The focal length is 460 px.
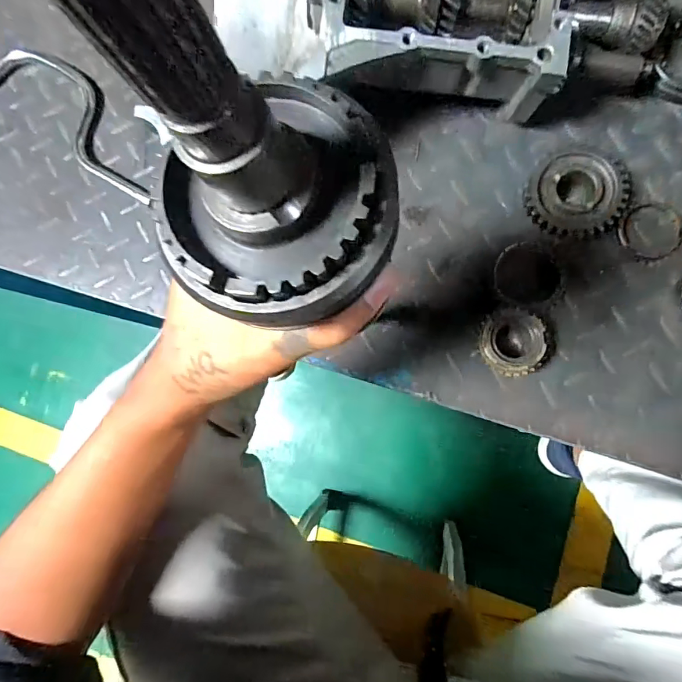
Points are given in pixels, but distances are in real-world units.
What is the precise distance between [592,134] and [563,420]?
0.251 meters

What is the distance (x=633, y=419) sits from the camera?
1.248ft

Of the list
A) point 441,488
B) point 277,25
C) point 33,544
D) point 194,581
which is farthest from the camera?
point 441,488

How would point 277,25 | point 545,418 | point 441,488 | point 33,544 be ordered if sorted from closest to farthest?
point 33,544
point 545,418
point 277,25
point 441,488

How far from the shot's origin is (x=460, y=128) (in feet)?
1.389

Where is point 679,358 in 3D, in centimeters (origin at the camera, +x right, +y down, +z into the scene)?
(27.8, 1.5, 37.9)

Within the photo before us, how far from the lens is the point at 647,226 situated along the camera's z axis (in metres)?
0.391

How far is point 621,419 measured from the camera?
1.253 feet

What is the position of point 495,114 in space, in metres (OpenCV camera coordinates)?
(0.140, -0.205, 0.419)

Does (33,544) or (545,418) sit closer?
(33,544)

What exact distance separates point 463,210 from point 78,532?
375 mm

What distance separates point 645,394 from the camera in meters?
0.381

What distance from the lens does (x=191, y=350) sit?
0.206 meters

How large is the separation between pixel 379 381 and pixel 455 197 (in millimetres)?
180

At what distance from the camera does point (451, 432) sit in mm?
1032

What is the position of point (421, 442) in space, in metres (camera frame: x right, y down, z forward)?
(0.182, 0.229, 1.043)

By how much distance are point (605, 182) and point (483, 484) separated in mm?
773

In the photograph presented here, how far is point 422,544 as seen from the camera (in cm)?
100.6

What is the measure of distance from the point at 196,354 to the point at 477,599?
753 millimetres

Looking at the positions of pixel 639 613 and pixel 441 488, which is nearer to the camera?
pixel 639 613

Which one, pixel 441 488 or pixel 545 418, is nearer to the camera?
pixel 545 418

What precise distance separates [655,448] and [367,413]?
28.75 inches

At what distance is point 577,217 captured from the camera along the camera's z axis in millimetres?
375
